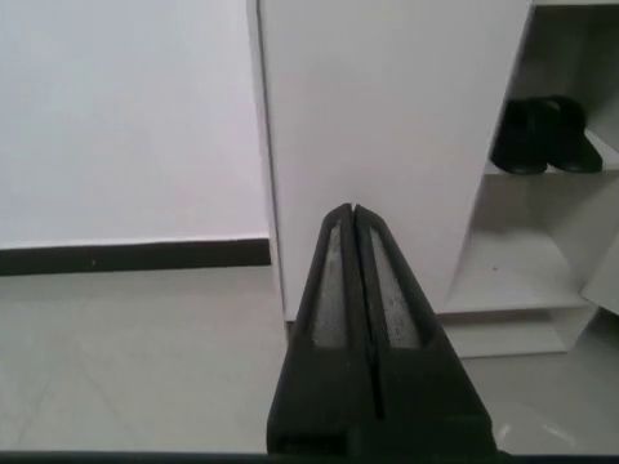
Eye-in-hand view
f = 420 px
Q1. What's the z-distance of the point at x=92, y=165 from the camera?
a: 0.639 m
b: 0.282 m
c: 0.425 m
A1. a

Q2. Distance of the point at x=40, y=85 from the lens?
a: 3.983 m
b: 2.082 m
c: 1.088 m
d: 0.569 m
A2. d

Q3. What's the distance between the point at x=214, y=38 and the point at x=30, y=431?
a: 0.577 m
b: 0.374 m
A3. a

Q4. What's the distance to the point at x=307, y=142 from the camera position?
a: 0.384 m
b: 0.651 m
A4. a

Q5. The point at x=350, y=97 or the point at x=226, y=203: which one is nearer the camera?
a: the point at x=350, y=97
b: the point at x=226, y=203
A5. a

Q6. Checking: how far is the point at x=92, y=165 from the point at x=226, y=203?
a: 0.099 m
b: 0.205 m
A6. b

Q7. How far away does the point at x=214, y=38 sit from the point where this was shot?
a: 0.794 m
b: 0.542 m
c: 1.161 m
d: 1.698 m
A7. b

